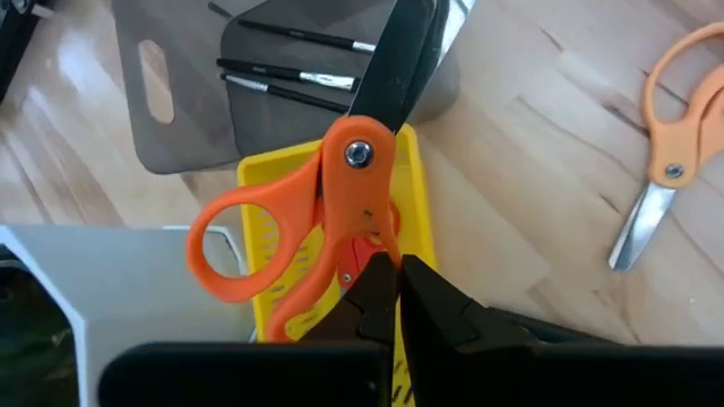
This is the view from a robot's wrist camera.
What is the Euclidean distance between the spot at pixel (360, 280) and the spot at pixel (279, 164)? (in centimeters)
The distance is about 15.0 centimeters.

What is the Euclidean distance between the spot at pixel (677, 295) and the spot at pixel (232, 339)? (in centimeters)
The distance is about 26.1 centimeters.

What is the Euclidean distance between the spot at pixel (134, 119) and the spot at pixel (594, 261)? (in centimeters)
The distance is about 28.6 centimeters.

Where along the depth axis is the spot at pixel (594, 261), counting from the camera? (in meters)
Somewhere near 0.199 meters.

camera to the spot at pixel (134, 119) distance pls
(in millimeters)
I'd estimate 231 millimeters.

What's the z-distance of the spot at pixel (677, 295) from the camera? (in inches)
Roughly 7.3 inches from the viewpoint.

